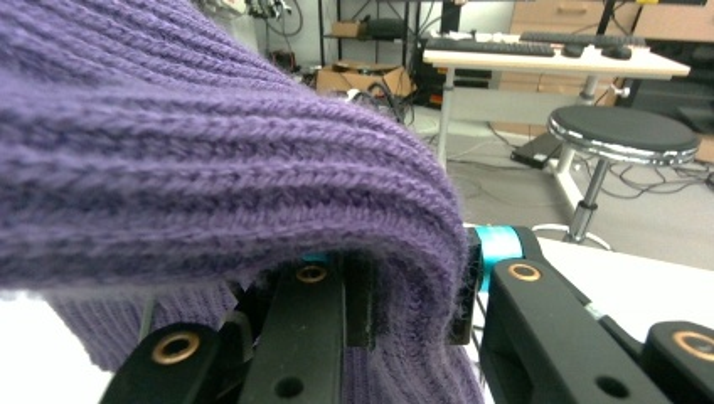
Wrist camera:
> The spot at (622, 41) or the spot at (372, 228): which one is nearer the camera?
The spot at (372, 228).
> The spot at (666, 293) or the spot at (519, 223): which one is nearer the camera?
The spot at (666, 293).
> The spot at (669, 29) or the spot at (295, 21): which one is nearer the camera?
The spot at (669, 29).
